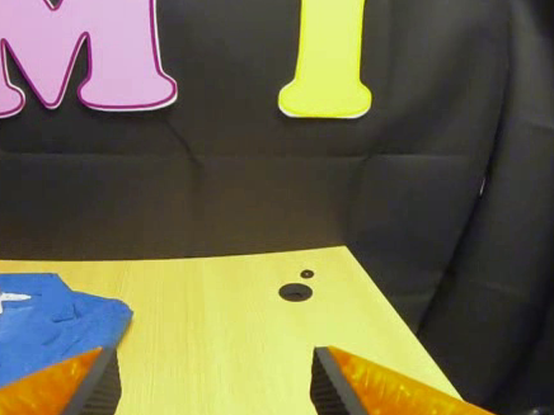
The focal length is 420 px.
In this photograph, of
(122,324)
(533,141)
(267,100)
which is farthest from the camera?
(533,141)

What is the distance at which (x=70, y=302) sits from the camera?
57.2cm

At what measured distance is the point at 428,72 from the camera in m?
0.709

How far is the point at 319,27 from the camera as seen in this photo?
612 mm

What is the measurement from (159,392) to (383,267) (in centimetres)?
60.8

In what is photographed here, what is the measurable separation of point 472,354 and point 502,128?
605mm

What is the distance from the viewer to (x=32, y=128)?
560 millimetres

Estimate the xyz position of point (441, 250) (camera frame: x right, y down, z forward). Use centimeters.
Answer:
(40.5, 12.3, 93.3)

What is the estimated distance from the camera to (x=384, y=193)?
0.804 m

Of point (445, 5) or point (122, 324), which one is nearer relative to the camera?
point (122, 324)

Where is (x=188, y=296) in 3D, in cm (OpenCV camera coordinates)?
(-14.2, 17.0, 65.1)

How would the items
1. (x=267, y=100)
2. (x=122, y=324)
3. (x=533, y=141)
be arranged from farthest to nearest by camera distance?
(x=533, y=141) → (x=267, y=100) → (x=122, y=324)

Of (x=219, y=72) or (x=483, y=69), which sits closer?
(x=219, y=72)

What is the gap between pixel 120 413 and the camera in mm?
398

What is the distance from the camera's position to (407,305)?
98.9cm

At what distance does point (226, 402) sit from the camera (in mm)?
439

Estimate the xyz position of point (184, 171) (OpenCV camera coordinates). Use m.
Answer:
(-0.155, -0.068, 0.672)

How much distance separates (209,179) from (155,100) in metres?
0.181

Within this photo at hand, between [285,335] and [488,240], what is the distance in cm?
57.0

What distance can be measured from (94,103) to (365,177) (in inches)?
20.15

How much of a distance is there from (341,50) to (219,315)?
533mm

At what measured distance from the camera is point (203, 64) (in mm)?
590

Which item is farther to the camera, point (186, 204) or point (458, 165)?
point (458, 165)
